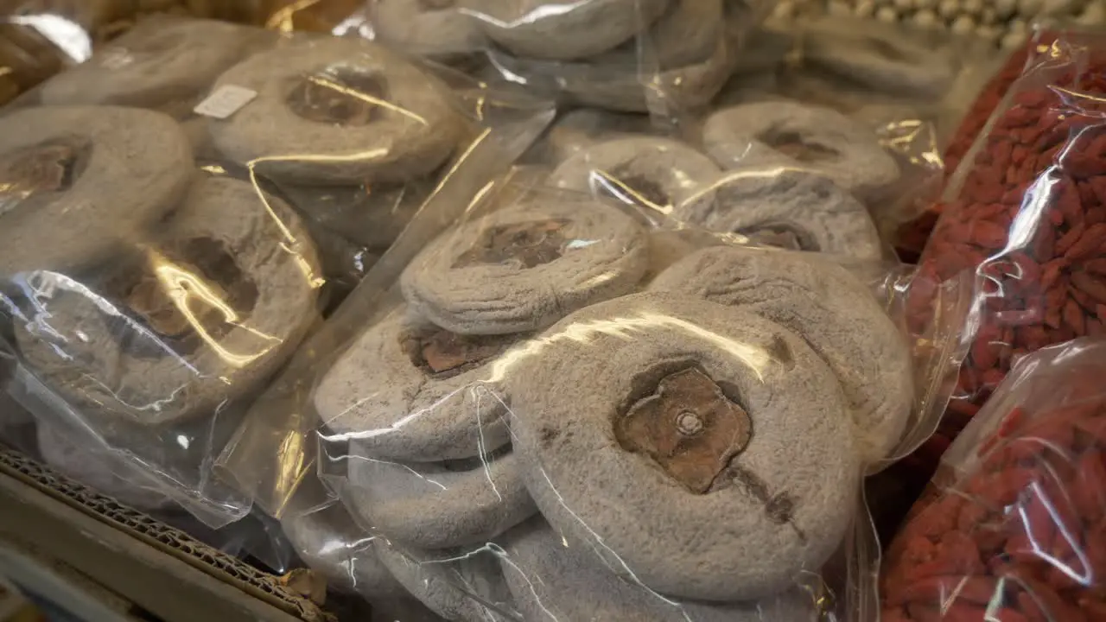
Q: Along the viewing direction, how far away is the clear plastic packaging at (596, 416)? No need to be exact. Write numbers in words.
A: Two hundred fourteen millimetres
